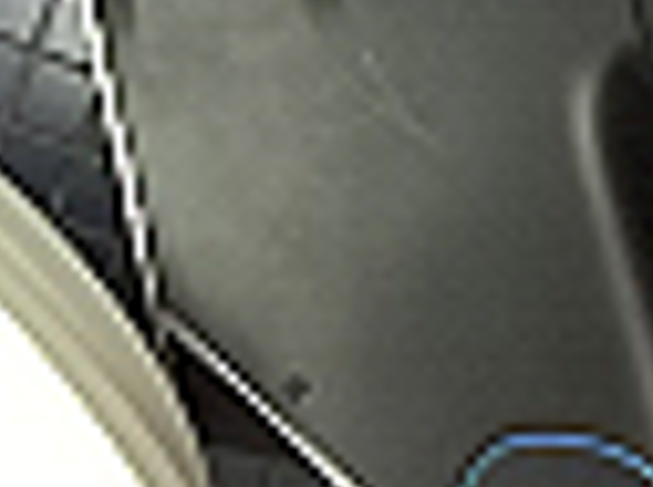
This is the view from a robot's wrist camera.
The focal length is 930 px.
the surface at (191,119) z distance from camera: 38.2 cm
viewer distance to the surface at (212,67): 38.3 cm
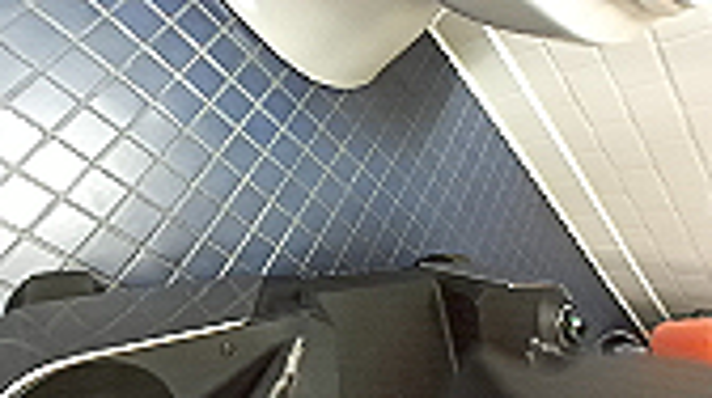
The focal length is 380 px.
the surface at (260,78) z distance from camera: 59.2 cm
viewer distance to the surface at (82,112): 45.6 cm
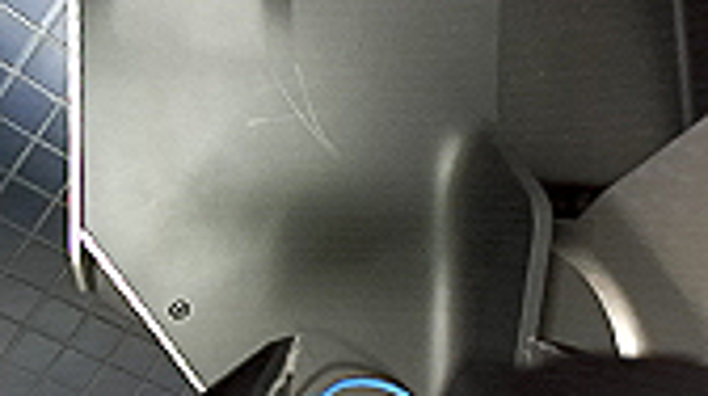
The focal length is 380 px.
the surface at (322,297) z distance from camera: 20.6 cm
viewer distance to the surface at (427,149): 21.4 cm
